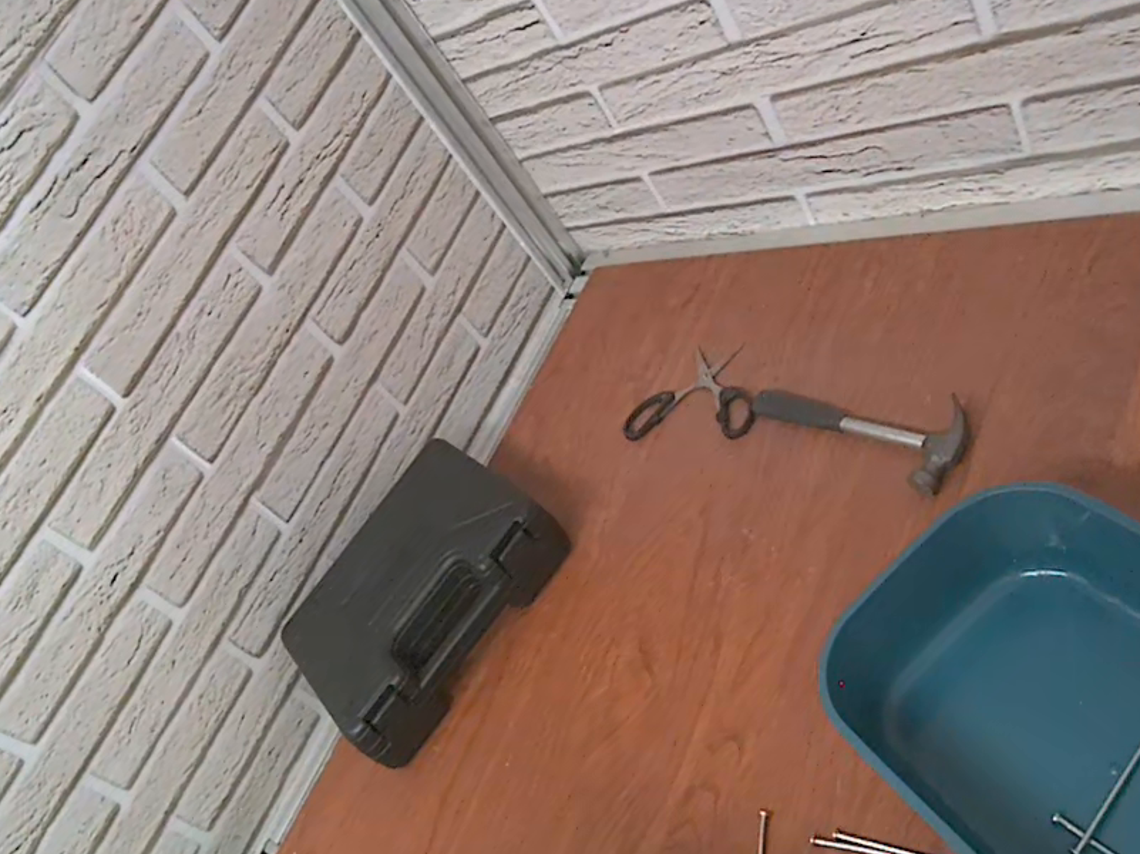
Straight-line distance, the black tool case near 456,550 to the hammer near 940,449? In inches, please. A rough figure will do. Digits only. 15
Give your best guess for how wide the black tool case is. In inches, please. A rough figure will do. Digits only. 9
Given the hammer and the black tool case, return the one farther from the camera. black tool case
